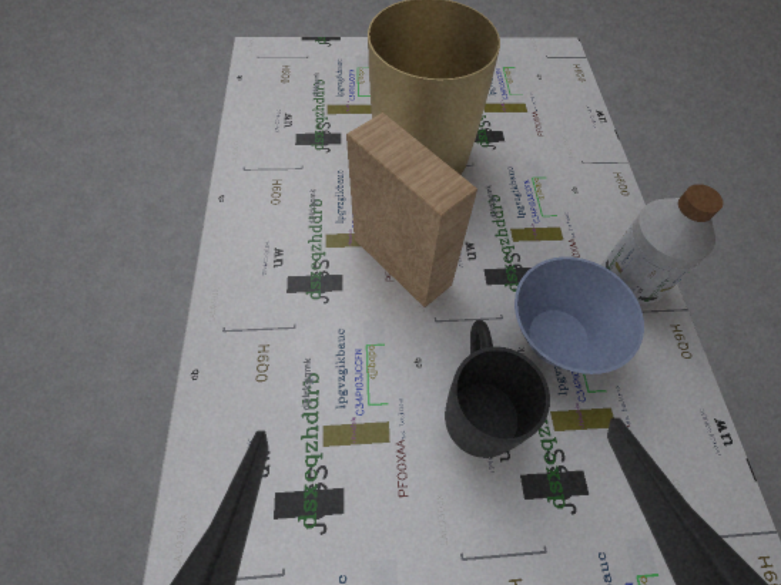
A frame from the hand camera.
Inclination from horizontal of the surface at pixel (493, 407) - 0°
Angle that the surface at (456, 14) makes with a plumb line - 0°
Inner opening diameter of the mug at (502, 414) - 68 millimeters
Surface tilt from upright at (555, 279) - 25°
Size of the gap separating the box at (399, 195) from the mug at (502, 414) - 54 millimeters
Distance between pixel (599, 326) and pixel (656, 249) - 91 millimeters
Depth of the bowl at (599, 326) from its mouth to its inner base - 57 millimeters
